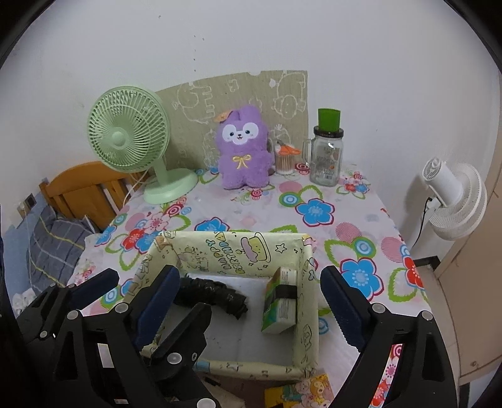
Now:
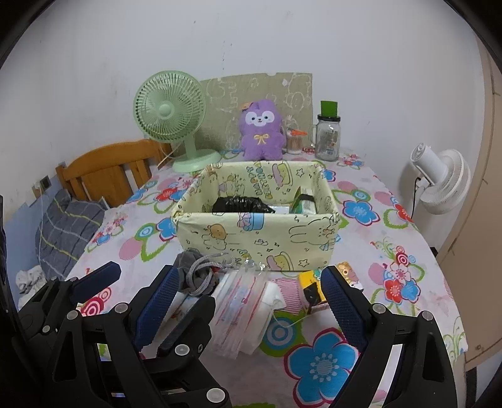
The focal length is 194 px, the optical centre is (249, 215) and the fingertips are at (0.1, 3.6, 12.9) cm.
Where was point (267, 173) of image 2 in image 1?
[235, 247]
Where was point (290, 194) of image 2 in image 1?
[268, 270]
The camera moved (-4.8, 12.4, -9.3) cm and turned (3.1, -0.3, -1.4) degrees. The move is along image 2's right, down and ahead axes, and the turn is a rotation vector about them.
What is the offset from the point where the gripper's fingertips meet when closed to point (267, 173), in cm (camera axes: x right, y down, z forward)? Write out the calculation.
In image 1: (235, 247)
Lens distortion: small
Without the rotation = (235, 247) rotated by (-3.1, 0.3, 1.4) degrees = (235, 258)
Parallax in y = 258 − 173 = 85 px
Pixels from centre = 258 − 215 = 43 px
Depth = (focal length × move down − pixels from centre × move ahead) / parallax = (194 × 12.4 − 43 × (-9.3)) / 85 = (2405.6 − (-399.9)) / 85 = 2805.5 / 85 = 33.0 cm
Right of the camera ≈ 3.2 cm
Down from the camera ≈ -7.3 cm
From the fingertips = (right, down, depth) − fingertips = (3.2, -7.3, 33.0) − (0.1, 3.6, 12.9) = (3.1, -10.9, 20.1) cm
Would the fingertips close on that exact spot? no
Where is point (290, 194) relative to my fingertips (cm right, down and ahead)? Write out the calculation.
In image 1: (268, 270)
Lens distortion: small
Without the rotation = (268, 270) rotated by (-3.1, 0.3, 1.4) degrees = (268, 282)
Parallax in y = 282 − 194 = 88 px
Pixels from centre = 282 − 215 = 67 px
Depth = (focal length × move down − pixels from centre × move ahead) / parallax = (194 × 12.4 − 67 × (-9.3)) / 88 = (2405.6 − (-623.1)) / 88 = 3028.7 / 88 = 34.4 cm
Right of the camera ≈ 7.4 cm
Down from the camera ≈ -3.8 cm
From the fingertips = (right, down, depth) − fingertips = (7.4, -3.8, 34.4) − (0.1, 3.6, 12.9) = (7.3, -7.4, 21.5) cm
Would the fingertips close on that exact spot? no
